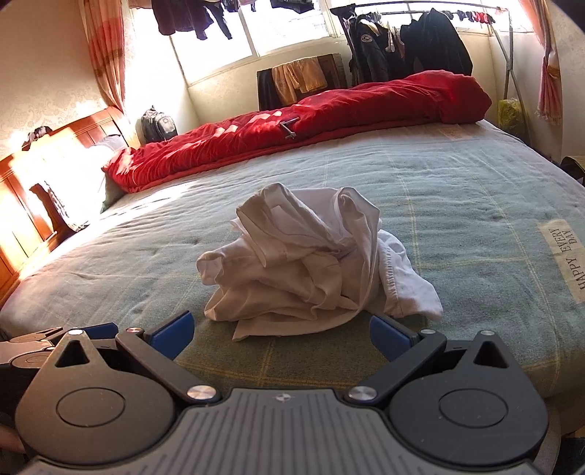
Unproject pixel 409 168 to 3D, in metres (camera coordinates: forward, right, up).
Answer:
(0.519, 0.268, 0.176)

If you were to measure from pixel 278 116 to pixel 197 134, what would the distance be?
484mm

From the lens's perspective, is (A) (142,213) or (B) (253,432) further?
(A) (142,213)

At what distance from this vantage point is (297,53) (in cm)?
202.6

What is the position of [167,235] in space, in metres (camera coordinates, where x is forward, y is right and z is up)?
(0.587, -0.267, 0.037)

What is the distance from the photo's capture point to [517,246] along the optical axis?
26.2 centimetres

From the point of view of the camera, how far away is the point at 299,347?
0.857 ft

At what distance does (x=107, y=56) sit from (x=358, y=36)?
1.646 m

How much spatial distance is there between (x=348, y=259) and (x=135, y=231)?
642mm

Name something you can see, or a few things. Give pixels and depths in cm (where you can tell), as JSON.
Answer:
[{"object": "grey backpack", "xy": [157, 124], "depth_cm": 176.8}, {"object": "grey-green checked bedspread", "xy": [457, 190], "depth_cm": 40.2}, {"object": "rolled red quilt", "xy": [311, 124], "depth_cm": 87.2}, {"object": "crumpled white garment", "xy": [314, 270], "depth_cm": 27.8}, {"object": "wooden headboard", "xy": [33, 190]}]

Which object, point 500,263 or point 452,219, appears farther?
point 452,219

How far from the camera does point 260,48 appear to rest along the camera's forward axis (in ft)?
6.827

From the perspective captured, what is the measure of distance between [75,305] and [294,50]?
2.577 metres

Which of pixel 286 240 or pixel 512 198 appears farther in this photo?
pixel 512 198

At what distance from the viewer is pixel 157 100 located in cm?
196.2

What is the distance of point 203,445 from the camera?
3.9cm

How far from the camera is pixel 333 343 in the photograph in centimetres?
25.3

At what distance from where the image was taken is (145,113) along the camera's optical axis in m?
1.778
